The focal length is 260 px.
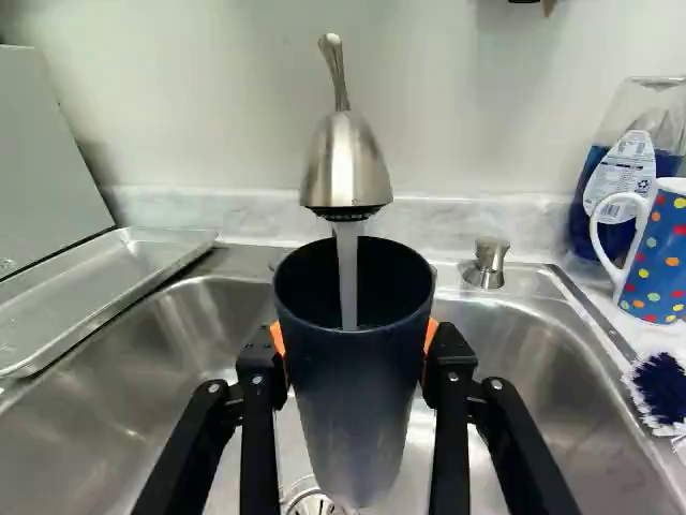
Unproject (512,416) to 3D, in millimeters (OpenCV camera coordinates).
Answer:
(65, 61, 102)

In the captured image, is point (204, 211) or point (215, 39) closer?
point (215, 39)

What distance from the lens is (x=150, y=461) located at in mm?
345

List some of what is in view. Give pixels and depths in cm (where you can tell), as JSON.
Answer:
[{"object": "metal faucet", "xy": [345, 167], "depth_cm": 12.0}, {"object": "dark blue cup", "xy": [354, 401]}, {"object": "polka-dot mug", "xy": [656, 252]}, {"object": "shallow metal tray", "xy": [108, 281], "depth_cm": 38.2}, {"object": "brush", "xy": [660, 388]}, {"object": "sink drain", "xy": [314, 504]}]

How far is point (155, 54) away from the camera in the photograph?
380mm

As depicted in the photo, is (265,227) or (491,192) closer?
(491,192)

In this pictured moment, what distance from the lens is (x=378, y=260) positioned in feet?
0.476

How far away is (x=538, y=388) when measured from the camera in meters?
0.278

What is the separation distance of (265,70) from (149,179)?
32.0 centimetres

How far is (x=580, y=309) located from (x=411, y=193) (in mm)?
269

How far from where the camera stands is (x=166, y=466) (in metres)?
0.086

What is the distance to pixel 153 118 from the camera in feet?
1.416

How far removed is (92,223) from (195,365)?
327mm

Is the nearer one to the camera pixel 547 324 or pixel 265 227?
pixel 547 324

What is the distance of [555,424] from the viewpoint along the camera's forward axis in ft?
0.851

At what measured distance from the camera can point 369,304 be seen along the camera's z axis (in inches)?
6.34

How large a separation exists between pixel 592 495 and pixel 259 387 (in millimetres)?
298

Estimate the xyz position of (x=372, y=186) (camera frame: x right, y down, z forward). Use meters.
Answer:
(0.010, -0.039, 0.122)
